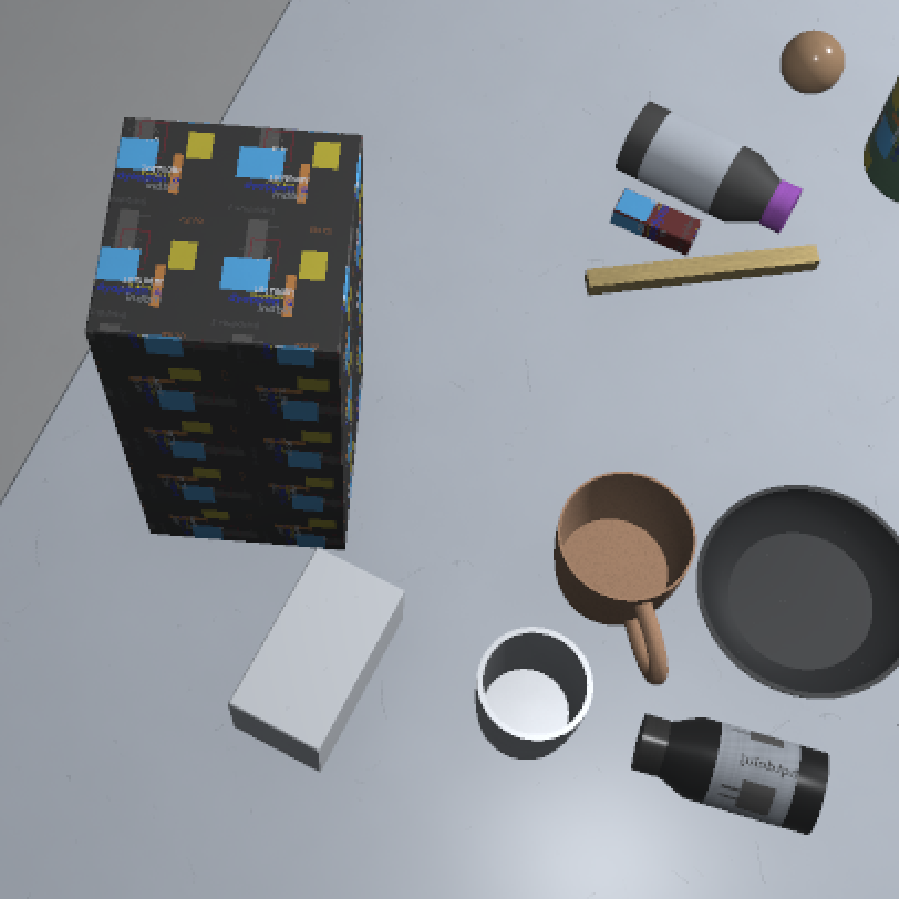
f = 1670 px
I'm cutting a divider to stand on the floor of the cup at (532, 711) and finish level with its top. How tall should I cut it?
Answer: 6cm
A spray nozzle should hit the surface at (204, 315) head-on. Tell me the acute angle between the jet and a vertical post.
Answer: 0°
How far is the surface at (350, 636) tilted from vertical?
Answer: 90°
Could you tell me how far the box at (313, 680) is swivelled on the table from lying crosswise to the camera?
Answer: 64°
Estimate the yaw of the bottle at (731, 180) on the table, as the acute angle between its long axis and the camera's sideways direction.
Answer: 30°
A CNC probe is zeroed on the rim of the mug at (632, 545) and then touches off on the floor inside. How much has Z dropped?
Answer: 6cm
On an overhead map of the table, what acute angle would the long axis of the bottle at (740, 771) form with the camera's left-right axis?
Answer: 15°
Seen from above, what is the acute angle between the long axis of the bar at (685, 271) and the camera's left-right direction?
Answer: 8°
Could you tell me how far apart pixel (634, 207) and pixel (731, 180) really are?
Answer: 6cm
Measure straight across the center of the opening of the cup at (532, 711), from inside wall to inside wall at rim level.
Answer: 5cm
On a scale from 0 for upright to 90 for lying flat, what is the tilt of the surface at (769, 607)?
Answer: 90°
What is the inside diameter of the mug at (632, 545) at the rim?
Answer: 7cm
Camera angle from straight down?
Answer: 24°
